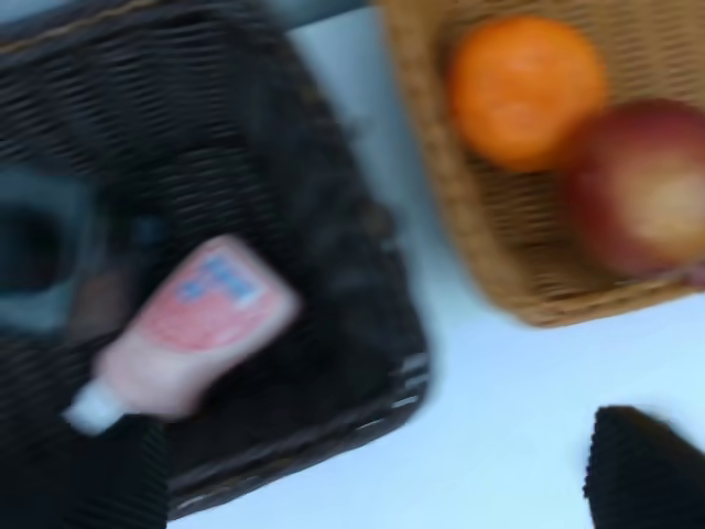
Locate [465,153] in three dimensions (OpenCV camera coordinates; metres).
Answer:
(0.057, -0.062, 0.358)

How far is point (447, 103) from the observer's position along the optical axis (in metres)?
0.333

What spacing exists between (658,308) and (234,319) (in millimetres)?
233

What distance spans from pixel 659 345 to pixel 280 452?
228mm

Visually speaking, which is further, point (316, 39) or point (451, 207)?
point (316, 39)

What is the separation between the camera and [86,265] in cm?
25.0

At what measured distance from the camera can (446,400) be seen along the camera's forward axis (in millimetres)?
357

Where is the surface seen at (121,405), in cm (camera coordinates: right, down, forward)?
(-10.3, 5.9, 29.3)

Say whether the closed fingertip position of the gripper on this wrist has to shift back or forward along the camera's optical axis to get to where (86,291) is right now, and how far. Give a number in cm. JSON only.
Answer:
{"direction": "forward", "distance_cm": 12.6}

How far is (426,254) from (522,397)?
9.4cm

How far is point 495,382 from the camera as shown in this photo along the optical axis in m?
0.361

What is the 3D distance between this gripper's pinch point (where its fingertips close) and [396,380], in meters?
0.135

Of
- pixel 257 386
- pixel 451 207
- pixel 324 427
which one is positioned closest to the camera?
pixel 324 427

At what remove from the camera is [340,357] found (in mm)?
330

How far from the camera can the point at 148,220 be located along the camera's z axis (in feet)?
1.071

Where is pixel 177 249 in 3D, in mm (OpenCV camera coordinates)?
(-93, -10, 345)

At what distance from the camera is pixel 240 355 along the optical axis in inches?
11.82

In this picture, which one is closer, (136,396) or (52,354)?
(136,396)

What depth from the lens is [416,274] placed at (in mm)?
358

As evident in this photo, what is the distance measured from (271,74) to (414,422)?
192mm

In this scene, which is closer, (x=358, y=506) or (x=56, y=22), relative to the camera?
(x=56, y=22)

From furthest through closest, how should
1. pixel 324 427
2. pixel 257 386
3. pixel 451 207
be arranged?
pixel 257 386 → pixel 451 207 → pixel 324 427

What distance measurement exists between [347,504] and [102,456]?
0.270 meters

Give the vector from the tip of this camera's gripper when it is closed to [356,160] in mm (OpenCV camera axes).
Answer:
(-4, -73, 138)

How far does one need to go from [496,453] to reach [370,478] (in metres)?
0.069

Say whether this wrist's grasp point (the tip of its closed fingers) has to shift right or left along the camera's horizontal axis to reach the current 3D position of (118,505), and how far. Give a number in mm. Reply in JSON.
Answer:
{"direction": "left", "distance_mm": 39}

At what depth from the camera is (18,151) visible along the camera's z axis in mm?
321
